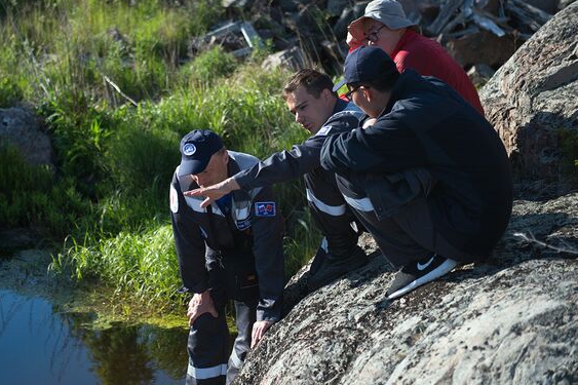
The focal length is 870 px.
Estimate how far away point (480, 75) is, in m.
8.85
